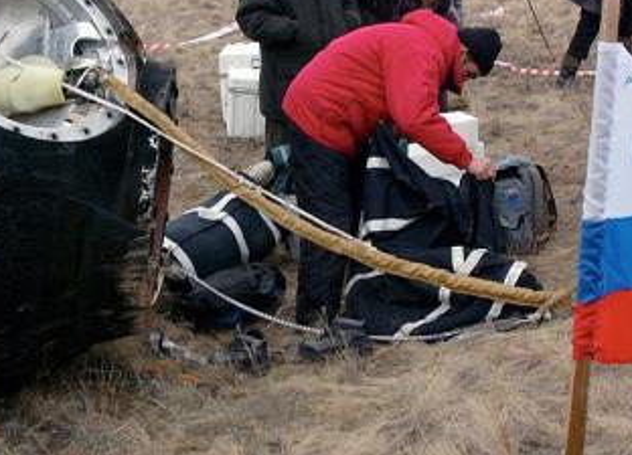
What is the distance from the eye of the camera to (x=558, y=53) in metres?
10.6

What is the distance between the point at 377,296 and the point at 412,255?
0.21m

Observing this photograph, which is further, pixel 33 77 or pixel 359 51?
pixel 359 51

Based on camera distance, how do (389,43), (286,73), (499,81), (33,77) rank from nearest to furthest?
(33,77) → (389,43) → (286,73) → (499,81)

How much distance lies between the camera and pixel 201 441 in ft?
13.0

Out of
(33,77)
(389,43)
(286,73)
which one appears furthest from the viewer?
(286,73)

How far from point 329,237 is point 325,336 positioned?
23.7 inches

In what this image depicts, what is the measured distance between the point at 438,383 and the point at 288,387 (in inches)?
23.7

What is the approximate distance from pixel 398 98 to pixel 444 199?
20.1 inches

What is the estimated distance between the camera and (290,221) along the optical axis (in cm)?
419

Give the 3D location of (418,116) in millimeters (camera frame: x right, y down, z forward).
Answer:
(380, -417, 4404)

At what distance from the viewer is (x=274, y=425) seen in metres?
4.00

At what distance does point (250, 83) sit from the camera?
7542mm

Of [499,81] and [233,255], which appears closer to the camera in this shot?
[233,255]

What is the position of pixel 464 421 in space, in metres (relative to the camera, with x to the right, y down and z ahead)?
(0.45, 0.59, 3.66)

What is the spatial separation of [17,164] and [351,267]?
1808 millimetres

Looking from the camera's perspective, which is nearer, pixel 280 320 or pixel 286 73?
pixel 280 320

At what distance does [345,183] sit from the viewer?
15.7 feet

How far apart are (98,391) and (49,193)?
3.31ft

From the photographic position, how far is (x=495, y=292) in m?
3.98

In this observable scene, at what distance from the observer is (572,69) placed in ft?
29.4

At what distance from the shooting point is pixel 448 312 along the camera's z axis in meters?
4.69

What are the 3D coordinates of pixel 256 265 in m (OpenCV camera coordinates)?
(-0.27, 0.17, 5.26)
